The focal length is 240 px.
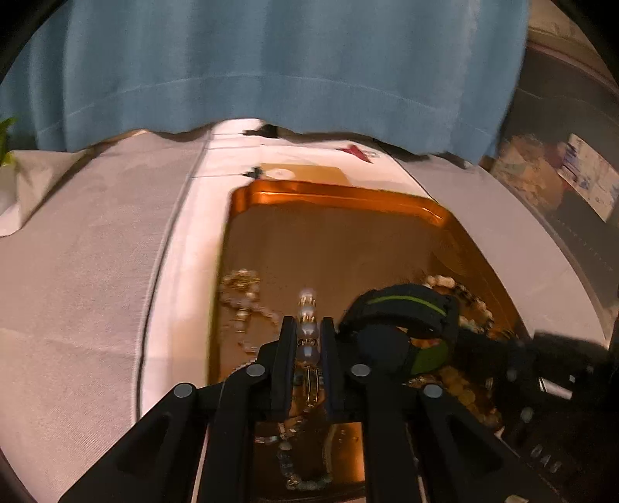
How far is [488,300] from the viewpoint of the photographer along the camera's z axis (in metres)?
0.181

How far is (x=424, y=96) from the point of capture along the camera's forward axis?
0.279 metres

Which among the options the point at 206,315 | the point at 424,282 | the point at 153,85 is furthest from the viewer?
the point at 153,85

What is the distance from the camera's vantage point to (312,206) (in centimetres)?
24.1

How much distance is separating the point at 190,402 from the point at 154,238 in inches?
6.77

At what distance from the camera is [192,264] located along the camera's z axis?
170 millimetres

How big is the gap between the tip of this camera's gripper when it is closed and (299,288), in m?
0.041

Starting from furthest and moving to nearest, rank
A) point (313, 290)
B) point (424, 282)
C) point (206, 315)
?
point (424, 282) > point (313, 290) > point (206, 315)

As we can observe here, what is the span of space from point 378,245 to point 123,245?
239mm

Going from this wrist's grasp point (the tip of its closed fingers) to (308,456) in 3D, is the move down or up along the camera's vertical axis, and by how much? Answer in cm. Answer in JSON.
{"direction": "down", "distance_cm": 6.5}

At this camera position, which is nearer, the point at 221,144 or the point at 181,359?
the point at 181,359

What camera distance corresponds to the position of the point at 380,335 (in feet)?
0.424

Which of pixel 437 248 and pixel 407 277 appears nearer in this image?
pixel 407 277

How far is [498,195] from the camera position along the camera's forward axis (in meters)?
0.382

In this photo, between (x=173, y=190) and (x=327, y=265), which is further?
(x=173, y=190)

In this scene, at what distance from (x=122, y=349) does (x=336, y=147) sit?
397mm

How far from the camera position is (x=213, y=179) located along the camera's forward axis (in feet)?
0.841

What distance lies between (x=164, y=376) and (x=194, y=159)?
0.288m

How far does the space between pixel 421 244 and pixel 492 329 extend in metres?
0.113

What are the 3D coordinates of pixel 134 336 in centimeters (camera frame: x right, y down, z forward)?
(-11.6, 4.9, 12.2)

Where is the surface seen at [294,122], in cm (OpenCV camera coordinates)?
(-2.1, -21.8, 32.3)

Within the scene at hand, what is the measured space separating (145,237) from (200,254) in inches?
2.56

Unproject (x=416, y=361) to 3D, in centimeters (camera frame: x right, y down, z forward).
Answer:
(6.2, 5.6, 11.7)

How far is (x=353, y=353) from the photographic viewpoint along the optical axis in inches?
3.37

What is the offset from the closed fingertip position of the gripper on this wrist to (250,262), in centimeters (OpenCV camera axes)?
(-4.4, -3.5, 4.8)

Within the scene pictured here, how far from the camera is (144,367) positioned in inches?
4.36

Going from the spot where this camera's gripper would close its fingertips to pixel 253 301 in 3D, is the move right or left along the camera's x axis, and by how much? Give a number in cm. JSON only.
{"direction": "left", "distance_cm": 3.6}
